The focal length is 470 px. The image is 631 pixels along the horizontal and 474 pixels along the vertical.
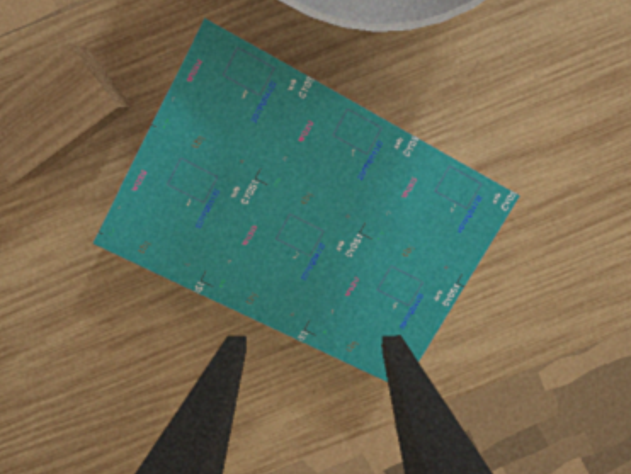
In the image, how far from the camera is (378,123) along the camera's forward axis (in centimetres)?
23.4

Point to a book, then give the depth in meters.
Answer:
[301,206], 0.244 meters

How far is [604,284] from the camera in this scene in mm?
294

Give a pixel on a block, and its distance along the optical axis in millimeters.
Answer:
(46, 114), 229 millimeters

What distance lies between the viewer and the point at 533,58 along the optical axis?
0.252 m

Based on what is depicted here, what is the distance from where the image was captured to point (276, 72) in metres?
0.224

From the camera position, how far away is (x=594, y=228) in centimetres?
28.3

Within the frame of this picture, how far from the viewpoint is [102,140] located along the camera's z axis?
0.255 metres

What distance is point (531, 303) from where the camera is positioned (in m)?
0.295
